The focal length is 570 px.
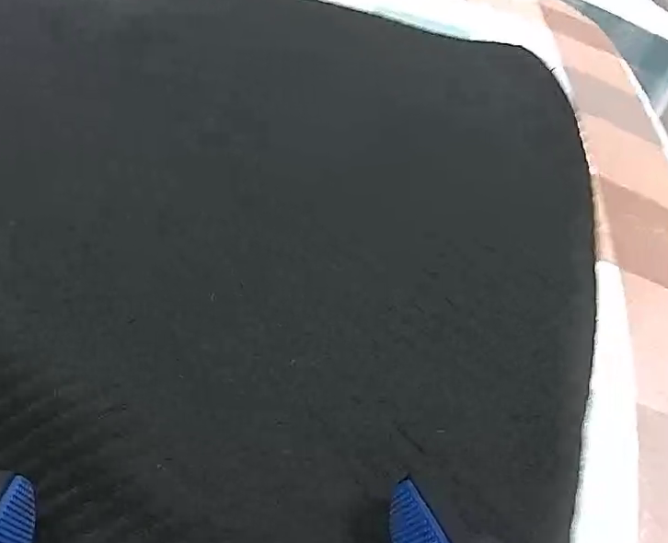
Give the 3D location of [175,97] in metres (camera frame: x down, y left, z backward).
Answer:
(-0.075, 0.064, -0.225)

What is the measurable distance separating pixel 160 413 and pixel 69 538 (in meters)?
0.04

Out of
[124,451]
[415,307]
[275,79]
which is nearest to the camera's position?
[124,451]

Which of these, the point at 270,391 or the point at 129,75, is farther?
the point at 129,75

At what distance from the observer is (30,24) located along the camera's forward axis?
0.26 metres

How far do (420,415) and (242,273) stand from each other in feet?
0.22

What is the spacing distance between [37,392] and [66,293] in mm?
34

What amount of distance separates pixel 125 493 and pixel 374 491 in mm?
61

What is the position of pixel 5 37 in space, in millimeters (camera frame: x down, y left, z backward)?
(-135, 169, -252)

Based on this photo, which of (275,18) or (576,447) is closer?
(576,447)

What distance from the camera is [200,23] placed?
27.3cm

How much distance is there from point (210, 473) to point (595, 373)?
0.458ft

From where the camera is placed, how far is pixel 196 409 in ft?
0.45

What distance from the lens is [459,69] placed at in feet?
0.92

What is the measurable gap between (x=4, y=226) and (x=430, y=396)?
0.474 ft

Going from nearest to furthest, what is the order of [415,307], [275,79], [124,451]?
[124,451] → [415,307] → [275,79]

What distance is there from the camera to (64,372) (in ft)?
0.44

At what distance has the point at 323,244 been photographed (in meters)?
0.18

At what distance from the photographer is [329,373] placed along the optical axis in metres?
0.15

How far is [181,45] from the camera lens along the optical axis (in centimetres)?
25.6

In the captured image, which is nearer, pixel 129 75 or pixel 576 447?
pixel 576 447

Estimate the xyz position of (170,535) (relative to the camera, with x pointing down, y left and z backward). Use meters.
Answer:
(0.060, 0.036, -0.115)

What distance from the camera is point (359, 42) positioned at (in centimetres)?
28.0
